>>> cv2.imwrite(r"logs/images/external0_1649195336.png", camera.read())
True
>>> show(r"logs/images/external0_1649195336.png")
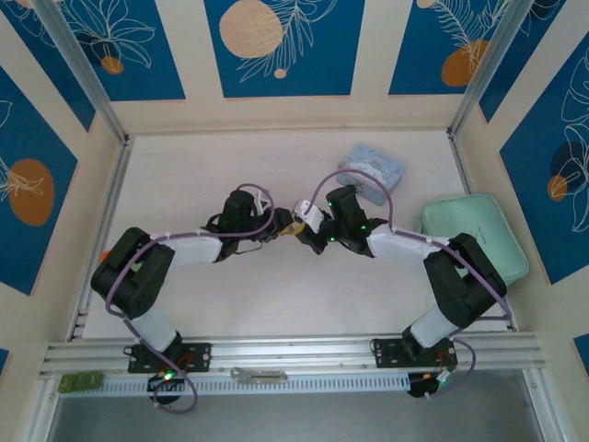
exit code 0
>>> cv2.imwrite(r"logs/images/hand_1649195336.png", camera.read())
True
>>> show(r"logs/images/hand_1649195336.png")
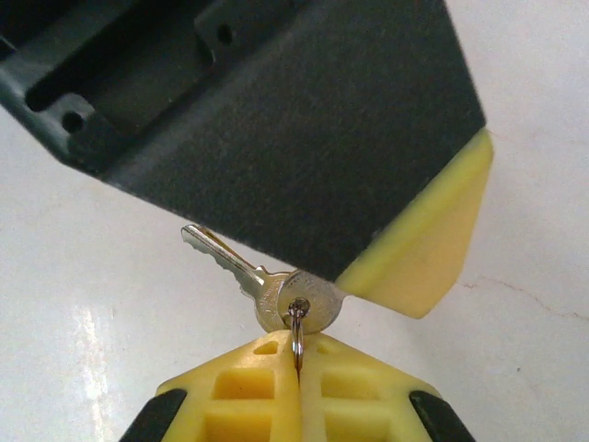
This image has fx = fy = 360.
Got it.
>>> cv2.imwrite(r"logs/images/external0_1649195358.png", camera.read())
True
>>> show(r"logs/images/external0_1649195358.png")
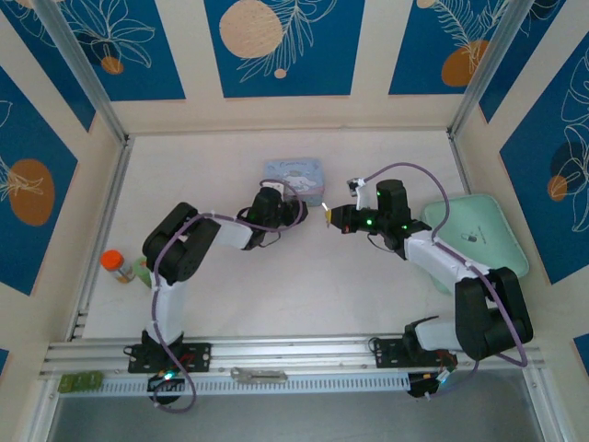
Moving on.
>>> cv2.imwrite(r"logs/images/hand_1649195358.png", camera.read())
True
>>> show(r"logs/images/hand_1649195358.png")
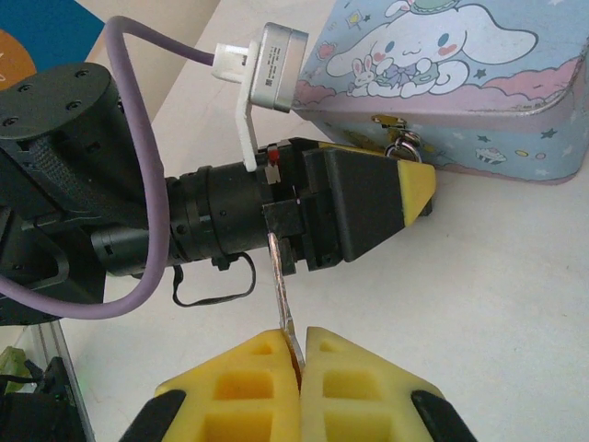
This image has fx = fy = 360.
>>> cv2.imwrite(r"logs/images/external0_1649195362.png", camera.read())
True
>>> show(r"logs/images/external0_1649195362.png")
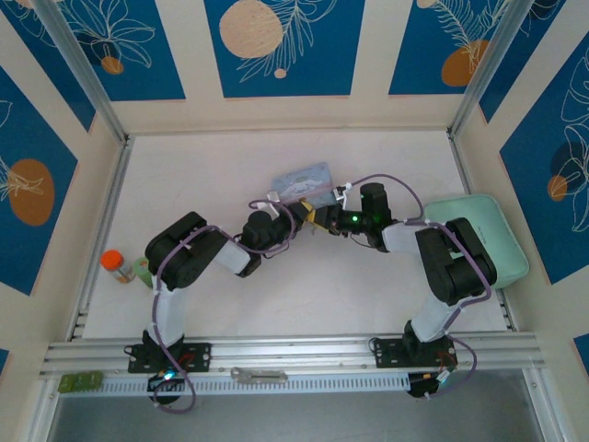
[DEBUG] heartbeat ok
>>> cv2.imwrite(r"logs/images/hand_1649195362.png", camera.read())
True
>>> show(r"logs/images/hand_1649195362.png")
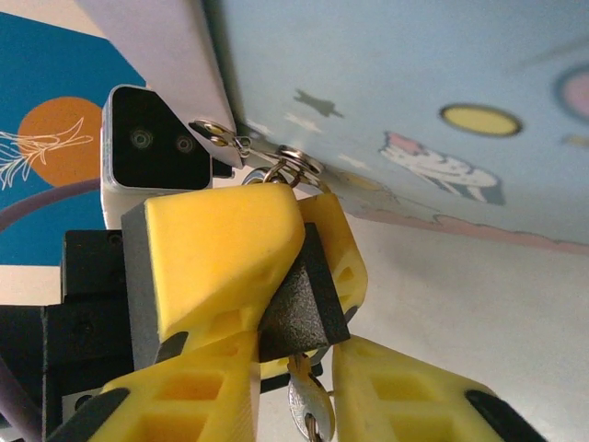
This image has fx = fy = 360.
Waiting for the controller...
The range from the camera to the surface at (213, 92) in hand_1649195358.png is 21 inches.
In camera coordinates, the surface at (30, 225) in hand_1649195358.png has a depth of 7 inches.
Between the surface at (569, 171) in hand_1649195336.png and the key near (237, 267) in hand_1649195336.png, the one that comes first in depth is the key near (237, 267) in hand_1649195336.png.
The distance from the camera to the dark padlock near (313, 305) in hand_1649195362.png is 3 inches.
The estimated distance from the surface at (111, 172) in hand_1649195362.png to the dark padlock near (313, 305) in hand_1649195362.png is 4 inches.
